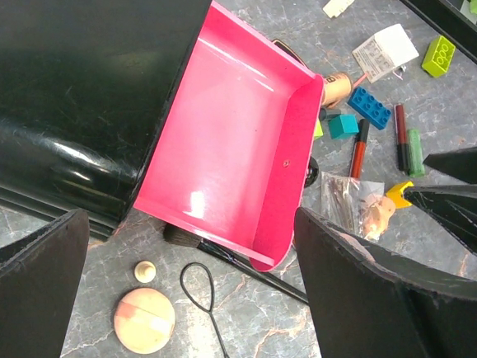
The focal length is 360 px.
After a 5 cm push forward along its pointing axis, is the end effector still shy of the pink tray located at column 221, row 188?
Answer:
Yes
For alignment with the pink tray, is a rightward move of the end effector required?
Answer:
Yes
